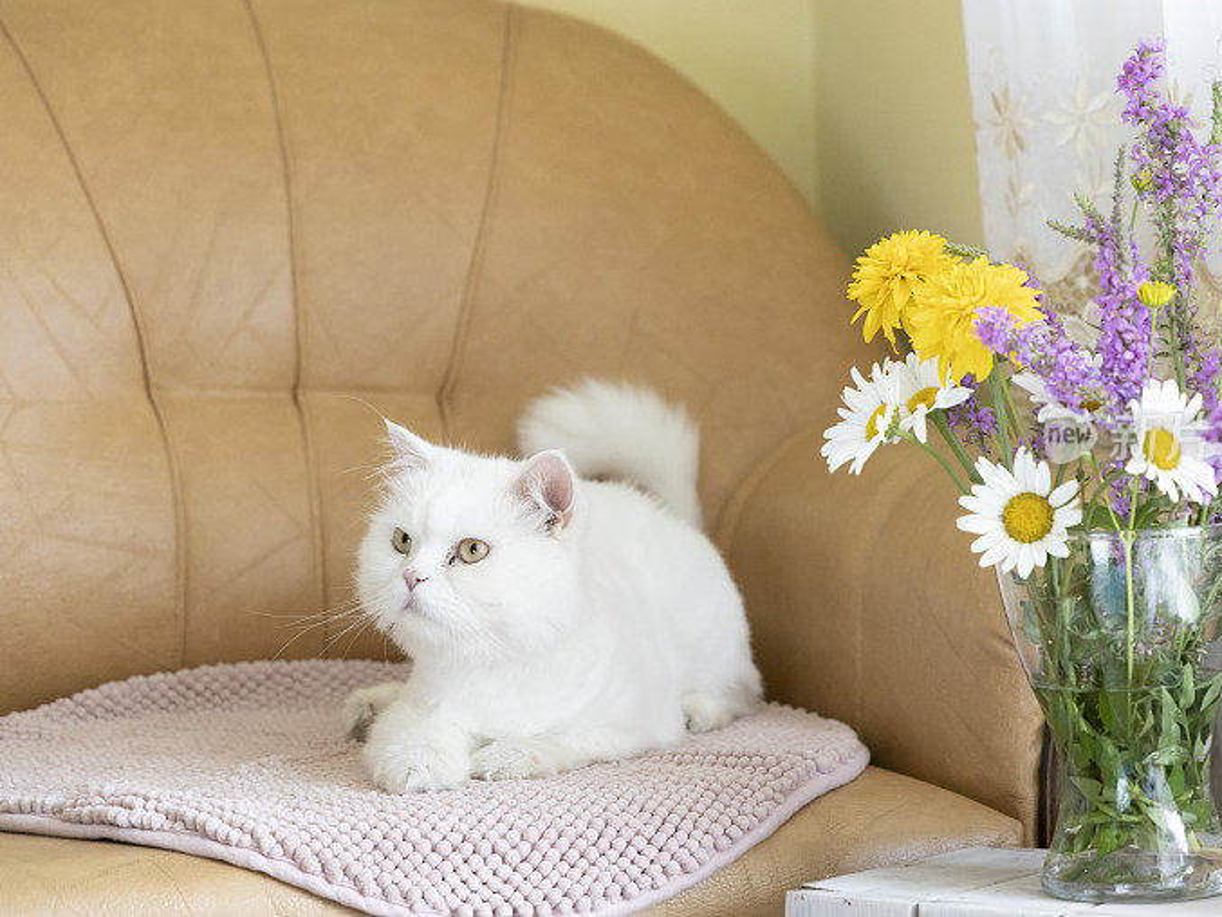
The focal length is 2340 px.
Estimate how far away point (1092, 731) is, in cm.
143.2
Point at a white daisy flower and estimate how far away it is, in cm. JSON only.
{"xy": [1020, 515], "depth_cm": 141.0}
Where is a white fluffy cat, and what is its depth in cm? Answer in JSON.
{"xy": [547, 598], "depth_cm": 168.9}
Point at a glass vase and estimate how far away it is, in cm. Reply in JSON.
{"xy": [1136, 703], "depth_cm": 141.8}
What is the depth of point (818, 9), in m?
2.525
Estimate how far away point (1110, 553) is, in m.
1.410
